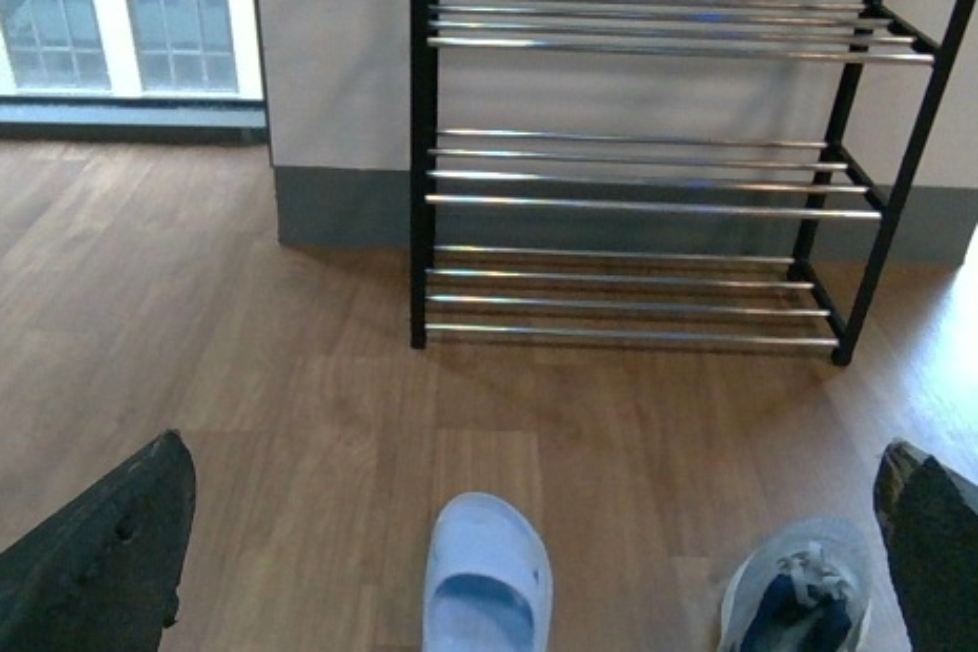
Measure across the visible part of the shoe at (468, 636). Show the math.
Real size ≈ 8.8 cm
Opposite edges: (423, 633), (545, 642)
Size in pixels = √((545 - 423)² + (642 - 633)²) = 122 px
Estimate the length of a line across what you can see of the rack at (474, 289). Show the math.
Real size ≈ 48.6 cm
Opposite edges: (413, 67), (951, 67)
Size in pixels = 951 - 413 = 538 px
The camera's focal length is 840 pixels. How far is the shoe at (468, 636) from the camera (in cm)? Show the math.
Depth = focal length × real size / size in pixels = 840 × 8.8 / 122 = 60.6 cm
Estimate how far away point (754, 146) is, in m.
1.099
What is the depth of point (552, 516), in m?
0.747
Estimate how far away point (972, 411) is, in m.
0.869
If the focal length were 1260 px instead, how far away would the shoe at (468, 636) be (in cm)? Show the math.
Depth = focal length × real size / size in pixels = 1260 × 8.8 / 122 = 90.9 cm
